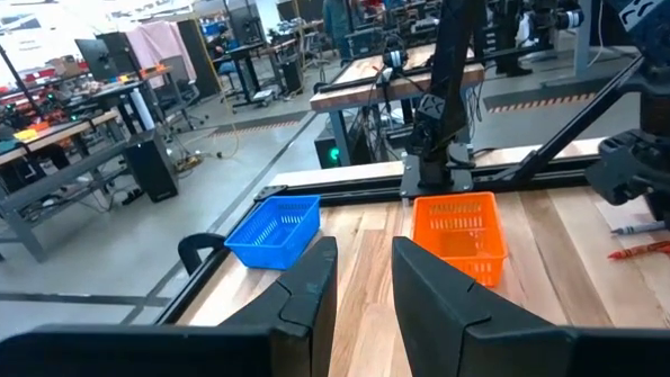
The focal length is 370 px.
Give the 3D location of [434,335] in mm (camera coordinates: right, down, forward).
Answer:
(19, 29, 71)

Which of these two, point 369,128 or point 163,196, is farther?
point 163,196

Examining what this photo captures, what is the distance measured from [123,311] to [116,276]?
0.46 metres

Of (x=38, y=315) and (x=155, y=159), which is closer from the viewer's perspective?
(x=38, y=315)

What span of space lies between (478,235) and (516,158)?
258 mm

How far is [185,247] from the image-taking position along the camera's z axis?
25.95 inches

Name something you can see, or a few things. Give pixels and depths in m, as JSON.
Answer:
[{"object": "blue basket", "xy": [274, 231], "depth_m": 0.688}, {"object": "orange basket", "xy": [458, 236], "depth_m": 0.547}]

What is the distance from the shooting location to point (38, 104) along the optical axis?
3.36m

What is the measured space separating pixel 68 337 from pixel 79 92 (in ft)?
14.74

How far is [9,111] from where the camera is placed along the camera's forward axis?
3.12 meters

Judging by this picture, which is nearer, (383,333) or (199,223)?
(383,333)

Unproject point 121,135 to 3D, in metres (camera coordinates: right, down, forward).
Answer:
(-2.129, -0.526, 3.607)

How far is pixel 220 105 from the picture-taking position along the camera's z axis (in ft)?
20.19

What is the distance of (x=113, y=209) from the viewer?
3.51 meters

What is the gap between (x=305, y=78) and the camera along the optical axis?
5.92 metres

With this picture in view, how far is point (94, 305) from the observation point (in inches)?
84.59

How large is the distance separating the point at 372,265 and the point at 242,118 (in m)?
5.20

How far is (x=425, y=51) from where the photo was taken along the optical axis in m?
1.99
